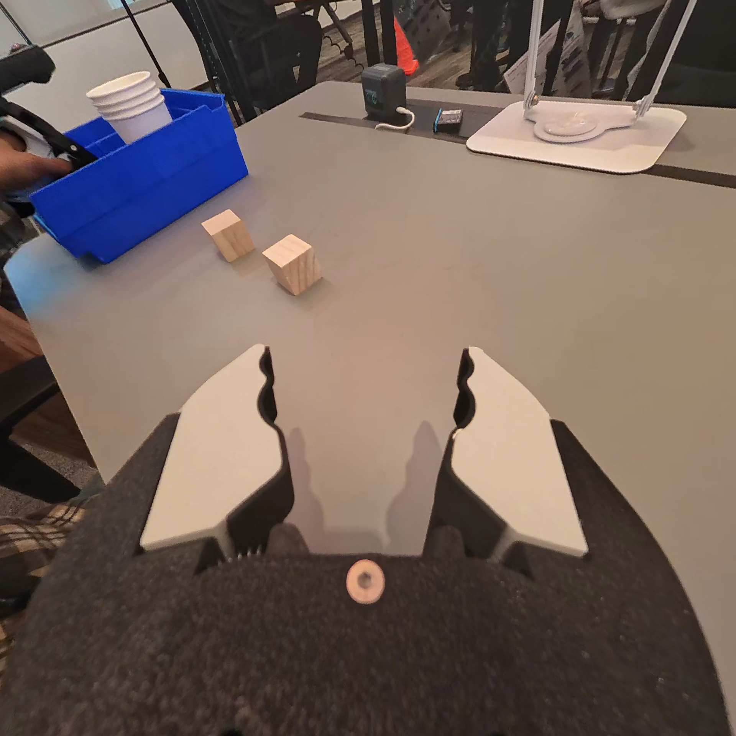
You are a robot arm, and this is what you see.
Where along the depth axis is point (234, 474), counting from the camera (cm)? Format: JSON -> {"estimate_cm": 7.0}
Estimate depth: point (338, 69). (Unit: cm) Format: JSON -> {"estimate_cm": 339.4}
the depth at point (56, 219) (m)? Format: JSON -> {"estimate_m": 0.370}
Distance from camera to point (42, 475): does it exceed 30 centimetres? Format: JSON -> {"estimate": true}
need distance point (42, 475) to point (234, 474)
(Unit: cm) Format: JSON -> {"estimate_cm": 62.6}
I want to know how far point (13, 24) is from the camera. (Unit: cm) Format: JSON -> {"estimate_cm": 289.9}
